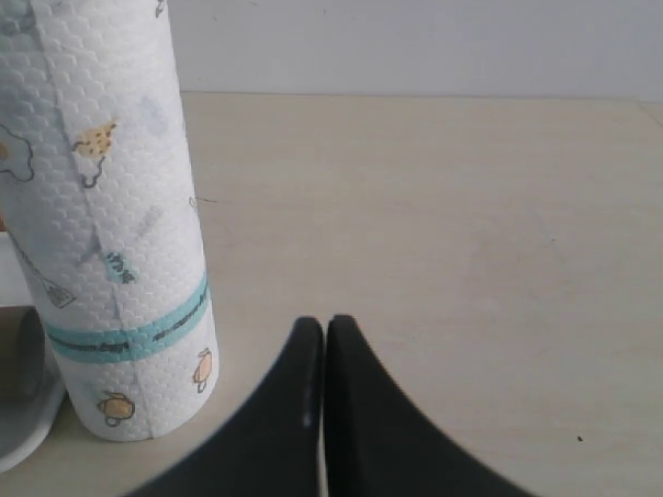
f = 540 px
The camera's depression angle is 39°.
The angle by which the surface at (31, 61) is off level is 88°.
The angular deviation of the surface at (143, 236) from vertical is 2°.
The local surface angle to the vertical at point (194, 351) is 0°.
